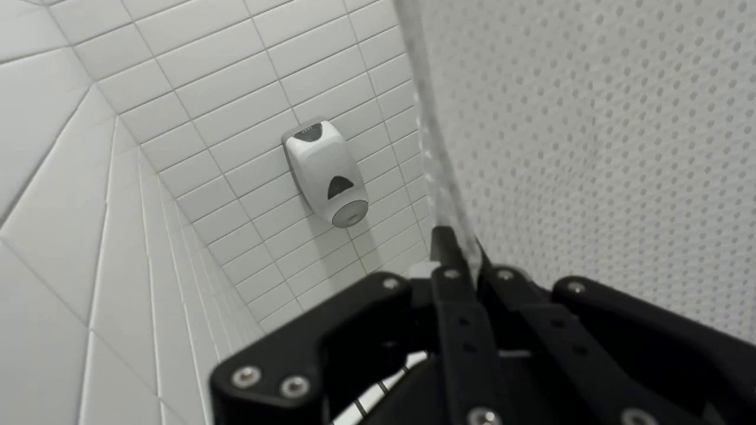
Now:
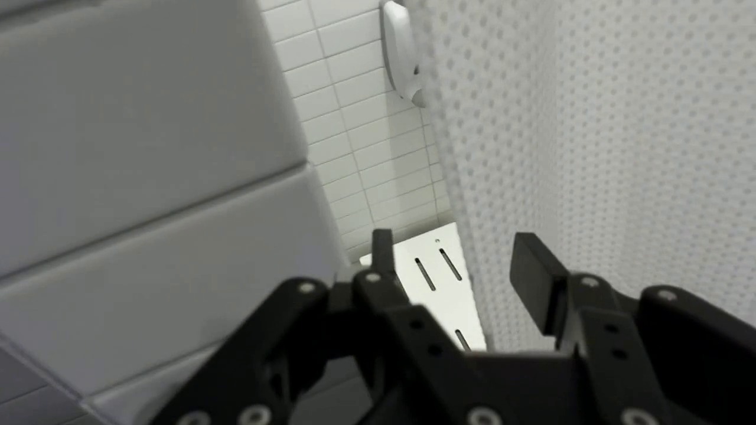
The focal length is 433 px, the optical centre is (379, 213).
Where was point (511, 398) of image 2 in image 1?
on the gripper
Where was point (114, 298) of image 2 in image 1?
out of view
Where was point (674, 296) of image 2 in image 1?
on the gripper
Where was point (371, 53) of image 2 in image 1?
[283, 184]
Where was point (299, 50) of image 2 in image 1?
[210, 196]
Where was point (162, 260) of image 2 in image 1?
out of view
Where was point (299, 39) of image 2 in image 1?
[208, 187]
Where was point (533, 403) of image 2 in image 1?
on the gripper
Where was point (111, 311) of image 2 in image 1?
out of view
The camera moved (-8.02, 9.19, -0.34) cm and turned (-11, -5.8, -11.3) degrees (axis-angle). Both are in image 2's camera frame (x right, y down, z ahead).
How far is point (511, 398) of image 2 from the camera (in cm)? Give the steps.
Match in image 1: it moves with the camera, so can't triangulate
Depth ≈ 8.4 cm
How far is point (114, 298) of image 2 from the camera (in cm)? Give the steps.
Match in image 1: out of view, so can't triangulate
Depth ≈ 18.4 cm
